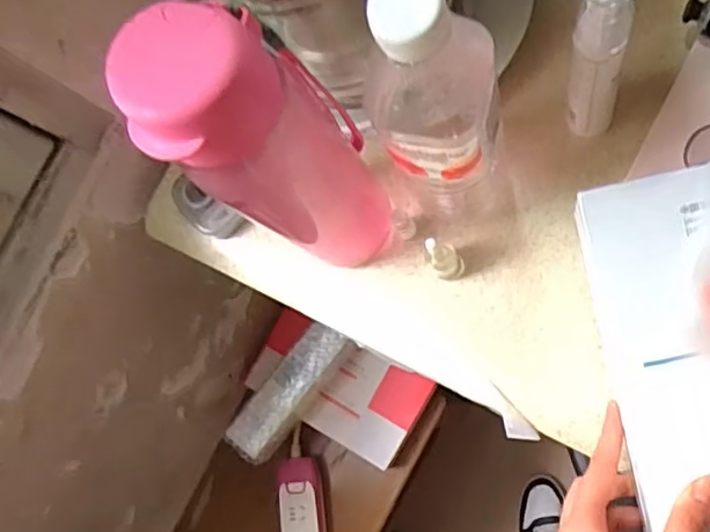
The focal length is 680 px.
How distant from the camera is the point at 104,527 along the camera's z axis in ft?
2.40

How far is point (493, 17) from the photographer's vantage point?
1.602ft

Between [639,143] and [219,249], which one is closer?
[639,143]

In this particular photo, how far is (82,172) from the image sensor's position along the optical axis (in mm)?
497

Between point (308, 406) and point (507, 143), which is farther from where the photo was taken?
point (308, 406)

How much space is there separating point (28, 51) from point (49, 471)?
1.191 feet

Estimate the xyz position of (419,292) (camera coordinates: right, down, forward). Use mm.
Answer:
(48, 20, 483)

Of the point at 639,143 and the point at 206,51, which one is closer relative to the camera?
the point at 206,51

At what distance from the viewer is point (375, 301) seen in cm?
50.0

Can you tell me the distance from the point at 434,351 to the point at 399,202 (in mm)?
111

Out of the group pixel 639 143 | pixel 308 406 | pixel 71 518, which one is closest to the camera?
pixel 639 143

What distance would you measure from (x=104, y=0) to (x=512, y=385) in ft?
1.17

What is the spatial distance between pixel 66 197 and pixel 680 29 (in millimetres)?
435

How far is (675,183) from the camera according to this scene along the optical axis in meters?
0.39

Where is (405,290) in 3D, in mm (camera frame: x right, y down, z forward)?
(39, 19, 487)

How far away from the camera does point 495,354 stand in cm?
45.7

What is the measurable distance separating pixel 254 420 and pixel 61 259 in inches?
12.90

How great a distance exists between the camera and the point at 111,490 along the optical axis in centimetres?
72.0

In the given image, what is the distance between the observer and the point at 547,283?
45.3cm

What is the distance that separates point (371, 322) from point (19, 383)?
0.875ft

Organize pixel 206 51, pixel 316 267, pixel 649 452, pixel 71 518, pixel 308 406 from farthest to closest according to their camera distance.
pixel 308 406 → pixel 71 518 → pixel 316 267 → pixel 649 452 → pixel 206 51

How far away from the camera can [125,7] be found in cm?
46.4

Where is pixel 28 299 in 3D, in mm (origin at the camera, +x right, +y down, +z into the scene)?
(-226, 26, 507)
